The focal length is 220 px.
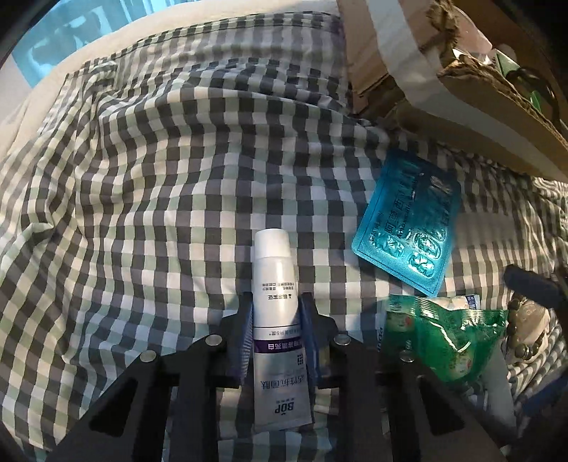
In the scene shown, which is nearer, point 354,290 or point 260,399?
point 260,399

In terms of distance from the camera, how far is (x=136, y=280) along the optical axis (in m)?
0.122

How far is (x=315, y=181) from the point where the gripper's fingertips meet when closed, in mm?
79

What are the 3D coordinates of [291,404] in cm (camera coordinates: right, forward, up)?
(0.8, 9.0, -8.2)

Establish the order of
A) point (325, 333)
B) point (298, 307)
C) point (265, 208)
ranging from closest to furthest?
point (325, 333) → point (298, 307) → point (265, 208)

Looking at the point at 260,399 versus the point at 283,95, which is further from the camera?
the point at 283,95

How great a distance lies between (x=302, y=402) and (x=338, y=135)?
6.64 inches

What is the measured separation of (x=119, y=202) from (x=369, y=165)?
182mm

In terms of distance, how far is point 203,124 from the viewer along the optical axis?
0.124m

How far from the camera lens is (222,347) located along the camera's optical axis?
2.94 inches

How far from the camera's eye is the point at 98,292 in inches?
4.63

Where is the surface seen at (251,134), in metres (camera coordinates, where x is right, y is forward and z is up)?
(-0.016, 0.132, 0.072)

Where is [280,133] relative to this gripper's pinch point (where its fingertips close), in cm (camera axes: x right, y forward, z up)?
(0.3, 0.1, 10.7)

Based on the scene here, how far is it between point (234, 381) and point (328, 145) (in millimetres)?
146

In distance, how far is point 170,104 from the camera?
0.352 ft

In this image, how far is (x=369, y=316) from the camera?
0.113m

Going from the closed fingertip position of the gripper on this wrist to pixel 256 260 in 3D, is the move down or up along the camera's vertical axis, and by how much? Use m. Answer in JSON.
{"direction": "up", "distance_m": 0.026}

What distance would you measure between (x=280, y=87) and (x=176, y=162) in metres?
0.093

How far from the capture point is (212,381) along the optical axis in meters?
0.061

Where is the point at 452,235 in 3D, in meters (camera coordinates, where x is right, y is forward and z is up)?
(0.119, 0.112, 0.006)

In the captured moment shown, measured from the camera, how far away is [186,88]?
10.6cm

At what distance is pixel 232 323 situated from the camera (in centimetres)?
9.0

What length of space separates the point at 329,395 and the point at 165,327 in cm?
10.4

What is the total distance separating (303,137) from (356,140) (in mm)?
41

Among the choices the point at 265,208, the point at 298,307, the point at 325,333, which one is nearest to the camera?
the point at 325,333

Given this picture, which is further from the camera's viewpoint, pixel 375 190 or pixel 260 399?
pixel 375 190

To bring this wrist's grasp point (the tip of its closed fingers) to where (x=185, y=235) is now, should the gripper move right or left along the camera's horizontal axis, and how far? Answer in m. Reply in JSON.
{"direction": "left", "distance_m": 0.054}
